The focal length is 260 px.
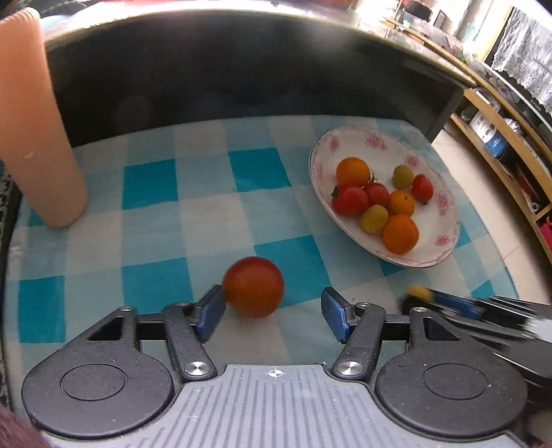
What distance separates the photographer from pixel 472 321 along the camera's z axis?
4.47 inches

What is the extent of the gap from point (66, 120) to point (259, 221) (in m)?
0.250

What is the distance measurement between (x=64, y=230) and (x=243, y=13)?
257 millimetres

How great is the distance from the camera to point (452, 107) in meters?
0.353

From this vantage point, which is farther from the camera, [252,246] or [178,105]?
[178,105]

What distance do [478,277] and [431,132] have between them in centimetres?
30.5

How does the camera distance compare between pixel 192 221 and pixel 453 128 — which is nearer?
pixel 192 221

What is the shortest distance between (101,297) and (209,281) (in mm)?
92

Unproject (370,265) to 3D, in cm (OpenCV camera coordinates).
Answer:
(9.0, 3.1, 23.0)

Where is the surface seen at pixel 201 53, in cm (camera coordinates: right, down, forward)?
(-7.1, -17.4, 19.8)

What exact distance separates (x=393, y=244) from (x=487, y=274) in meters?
0.183

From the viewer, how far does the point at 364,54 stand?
23.9 cm

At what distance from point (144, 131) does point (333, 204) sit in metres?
0.227

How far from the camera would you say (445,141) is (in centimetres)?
104.7

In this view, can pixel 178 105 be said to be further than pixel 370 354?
Yes

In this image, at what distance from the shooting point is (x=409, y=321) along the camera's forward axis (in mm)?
85

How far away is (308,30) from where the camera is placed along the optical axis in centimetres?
19.9

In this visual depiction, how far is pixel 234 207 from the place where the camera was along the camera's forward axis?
0.234m

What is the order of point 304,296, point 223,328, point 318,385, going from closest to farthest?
point 318,385
point 223,328
point 304,296

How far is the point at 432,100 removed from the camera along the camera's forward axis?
0.335 m

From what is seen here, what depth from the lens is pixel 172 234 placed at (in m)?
0.208

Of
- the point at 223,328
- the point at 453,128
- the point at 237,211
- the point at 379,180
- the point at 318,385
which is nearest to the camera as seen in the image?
the point at 318,385

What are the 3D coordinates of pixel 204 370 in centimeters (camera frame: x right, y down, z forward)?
(-1.9, 3.8, 6.1)
